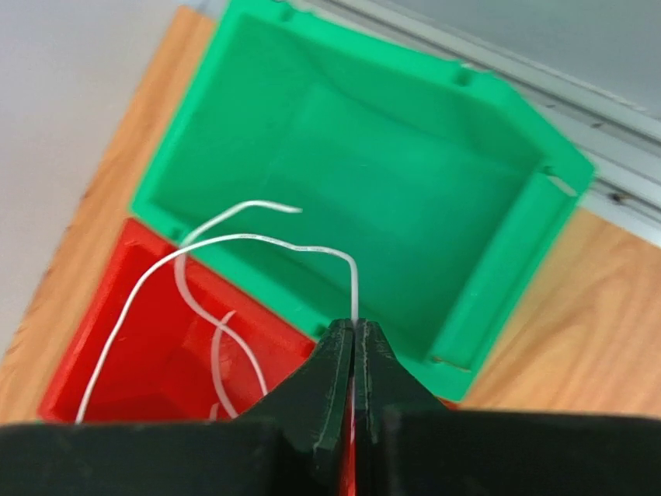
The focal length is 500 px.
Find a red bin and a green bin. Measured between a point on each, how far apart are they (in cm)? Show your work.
Red bin: pixel (154, 350), depth ≈ 30.2 cm
Green bin: pixel (363, 176), depth ≈ 28.5 cm
Gap in the image plane ≈ 16.2 cm
Depth gap = 30.2 - 28.5 = 1.7 cm
Straight-line distance = √(gap in the image plane² + depth gap²) = √(16.2² + 1.7²) = 16.3 cm
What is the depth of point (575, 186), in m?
0.210
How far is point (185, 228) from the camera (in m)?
0.234
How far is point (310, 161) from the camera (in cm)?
29.9
